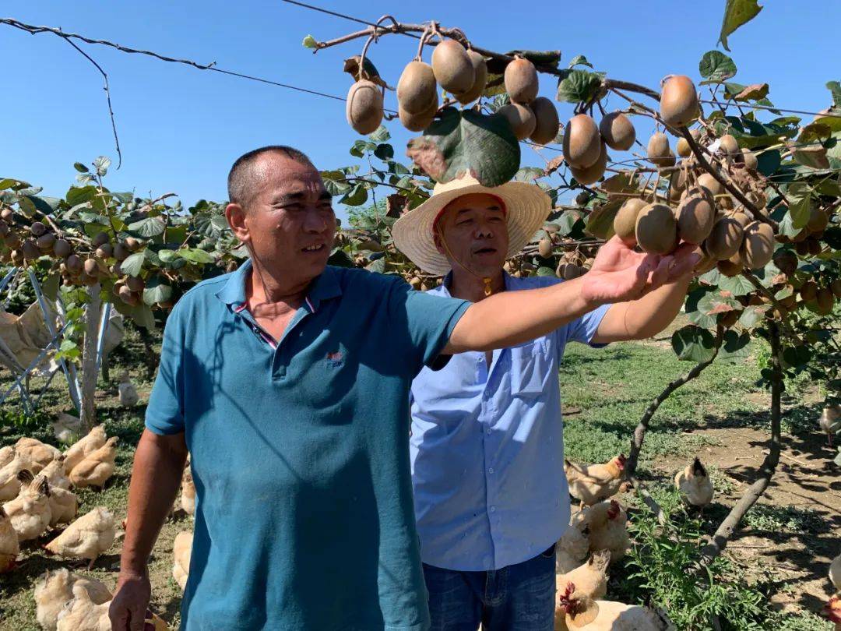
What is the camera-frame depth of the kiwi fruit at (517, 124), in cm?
86.9
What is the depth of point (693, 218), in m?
0.86
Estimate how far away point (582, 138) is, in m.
0.92
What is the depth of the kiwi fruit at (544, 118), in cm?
92.4
